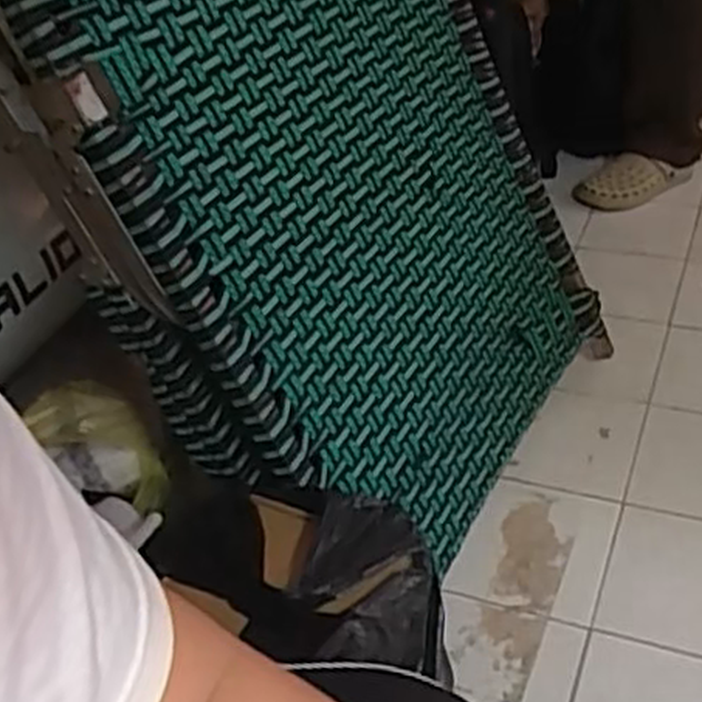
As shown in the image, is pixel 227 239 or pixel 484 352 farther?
pixel 484 352

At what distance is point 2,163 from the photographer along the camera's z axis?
1.28 m

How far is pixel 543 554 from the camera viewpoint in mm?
1231

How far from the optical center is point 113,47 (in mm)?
802

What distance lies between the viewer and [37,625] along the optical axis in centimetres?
30.2

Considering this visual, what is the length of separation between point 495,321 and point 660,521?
34.2cm

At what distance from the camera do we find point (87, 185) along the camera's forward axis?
81.4 centimetres

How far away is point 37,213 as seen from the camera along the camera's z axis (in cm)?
132.6

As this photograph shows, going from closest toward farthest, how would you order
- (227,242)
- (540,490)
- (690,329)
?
(227,242), (540,490), (690,329)

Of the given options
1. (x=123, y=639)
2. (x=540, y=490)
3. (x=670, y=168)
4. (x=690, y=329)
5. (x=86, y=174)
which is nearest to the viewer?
(x=123, y=639)

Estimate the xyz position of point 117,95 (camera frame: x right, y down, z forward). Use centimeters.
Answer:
(-20.1, -22.0, 80.3)

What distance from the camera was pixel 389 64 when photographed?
1115mm

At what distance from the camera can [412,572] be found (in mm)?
858

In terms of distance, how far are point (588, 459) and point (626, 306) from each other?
393 millimetres

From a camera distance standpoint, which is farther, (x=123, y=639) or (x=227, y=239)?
(x=227, y=239)

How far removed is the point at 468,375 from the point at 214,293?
43.9 cm

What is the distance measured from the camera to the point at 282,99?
96.5 centimetres

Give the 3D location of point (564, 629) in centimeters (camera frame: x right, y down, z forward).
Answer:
(25.5, 32.9, 114.6)

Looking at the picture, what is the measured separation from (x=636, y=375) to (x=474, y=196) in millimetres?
450

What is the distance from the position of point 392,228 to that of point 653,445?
0.55 metres

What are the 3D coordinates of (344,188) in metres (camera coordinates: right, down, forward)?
(-0.007, -0.181, 1.033)

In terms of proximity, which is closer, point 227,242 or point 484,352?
point 227,242

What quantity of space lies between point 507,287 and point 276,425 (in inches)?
19.62
